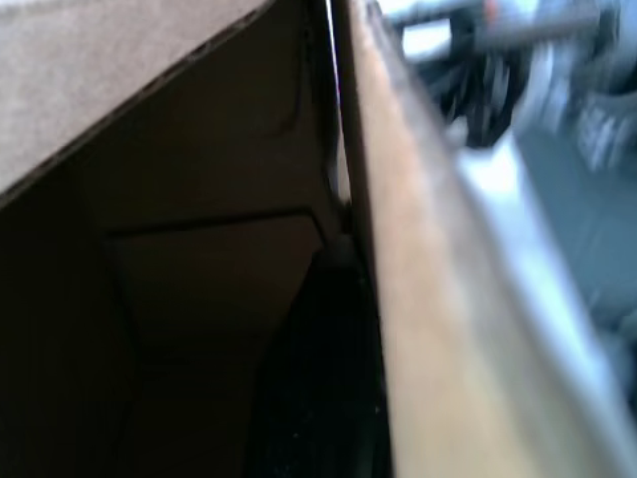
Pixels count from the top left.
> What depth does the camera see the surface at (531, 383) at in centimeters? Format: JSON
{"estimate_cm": 4.9}
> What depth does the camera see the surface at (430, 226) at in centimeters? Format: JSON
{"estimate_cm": 6.4}
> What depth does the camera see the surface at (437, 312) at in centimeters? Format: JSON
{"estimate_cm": 6.1}
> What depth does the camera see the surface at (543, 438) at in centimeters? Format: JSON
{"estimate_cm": 4.9}
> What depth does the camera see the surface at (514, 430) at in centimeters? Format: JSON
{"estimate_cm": 5.1}
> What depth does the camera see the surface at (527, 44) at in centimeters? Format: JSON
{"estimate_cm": 17.6}
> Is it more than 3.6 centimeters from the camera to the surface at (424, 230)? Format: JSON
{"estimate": true}
